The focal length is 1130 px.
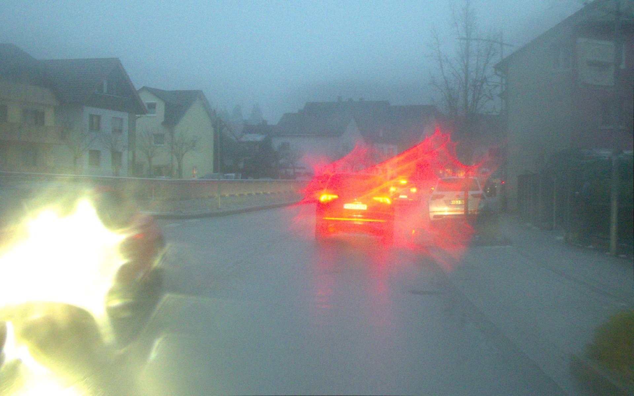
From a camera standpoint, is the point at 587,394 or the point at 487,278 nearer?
the point at 587,394

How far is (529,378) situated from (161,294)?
5.97 m

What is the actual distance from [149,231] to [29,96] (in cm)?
6742

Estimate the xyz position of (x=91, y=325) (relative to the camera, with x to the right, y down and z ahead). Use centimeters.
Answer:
(-208, 122, 1055)

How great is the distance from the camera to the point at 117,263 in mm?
11168

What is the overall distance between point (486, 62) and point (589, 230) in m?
4.52

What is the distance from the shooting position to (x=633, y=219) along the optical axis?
21594mm

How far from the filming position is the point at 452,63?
87.3 feet

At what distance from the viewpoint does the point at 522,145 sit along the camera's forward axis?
179 ft

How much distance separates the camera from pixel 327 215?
24.9m

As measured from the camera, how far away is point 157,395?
24.6ft

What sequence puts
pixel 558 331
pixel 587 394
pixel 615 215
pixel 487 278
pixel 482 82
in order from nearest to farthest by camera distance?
pixel 587 394
pixel 558 331
pixel 487 278
pixel 615 215
pixel 482 82

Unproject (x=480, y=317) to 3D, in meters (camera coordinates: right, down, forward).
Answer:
(1.83, 1.36, 12.55)

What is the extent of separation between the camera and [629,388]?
24.5ft

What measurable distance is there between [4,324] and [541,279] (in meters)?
8.54

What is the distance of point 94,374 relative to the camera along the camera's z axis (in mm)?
8460

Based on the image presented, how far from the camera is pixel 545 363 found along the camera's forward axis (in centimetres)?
914

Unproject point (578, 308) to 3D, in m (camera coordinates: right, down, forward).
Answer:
(3.01, 1.29, 12.89)

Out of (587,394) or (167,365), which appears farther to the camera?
(167,365)

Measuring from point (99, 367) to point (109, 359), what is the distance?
5.12 ft

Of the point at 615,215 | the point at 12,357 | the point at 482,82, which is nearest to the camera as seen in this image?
the point at 12,357

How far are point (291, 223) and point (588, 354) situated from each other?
638 inches

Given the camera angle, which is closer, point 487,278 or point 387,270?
point 487,278
